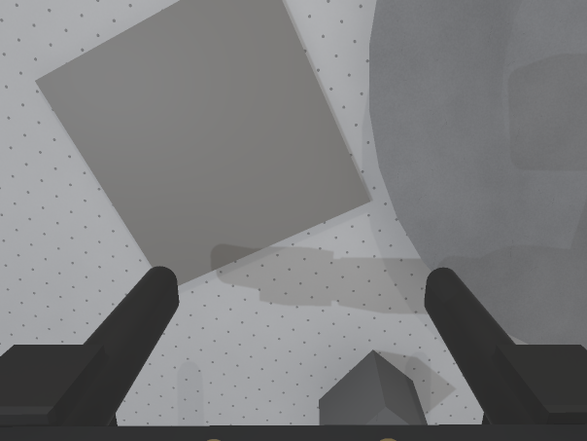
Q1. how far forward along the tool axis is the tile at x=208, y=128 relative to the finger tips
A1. ~2.9 cm

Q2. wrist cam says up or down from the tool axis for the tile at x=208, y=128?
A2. up

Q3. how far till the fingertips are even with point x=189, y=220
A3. ~2.9 cm

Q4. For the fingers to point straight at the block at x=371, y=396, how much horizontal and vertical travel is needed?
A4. right 3.1 cm, then down 5.5 cm

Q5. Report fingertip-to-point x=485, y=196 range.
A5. ~8.7 cm

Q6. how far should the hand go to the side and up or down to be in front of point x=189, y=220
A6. left 5.2 cm, then up 2.0 cm

